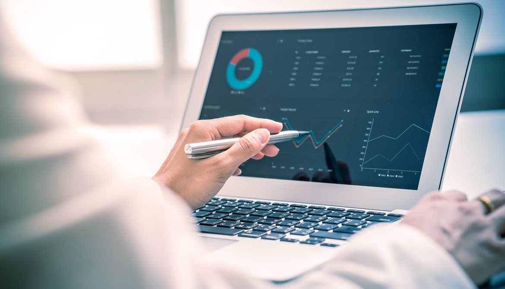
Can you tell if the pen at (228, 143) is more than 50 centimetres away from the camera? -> Yes.
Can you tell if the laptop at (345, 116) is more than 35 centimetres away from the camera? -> Yes.
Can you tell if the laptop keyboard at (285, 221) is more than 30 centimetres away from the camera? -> Yes.
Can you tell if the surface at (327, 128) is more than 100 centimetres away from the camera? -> No.
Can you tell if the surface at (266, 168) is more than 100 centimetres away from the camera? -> No.
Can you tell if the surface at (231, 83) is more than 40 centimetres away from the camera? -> Yes.
